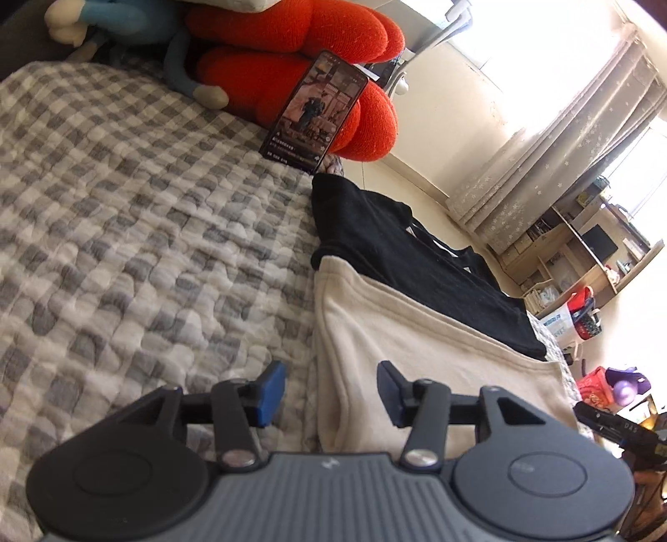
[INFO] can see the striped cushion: 0.
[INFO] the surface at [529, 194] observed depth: 76 inches.
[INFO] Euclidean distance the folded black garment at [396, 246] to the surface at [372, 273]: 4 inches.
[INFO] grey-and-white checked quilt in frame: 1.
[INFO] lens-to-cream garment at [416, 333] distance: 10 inches.
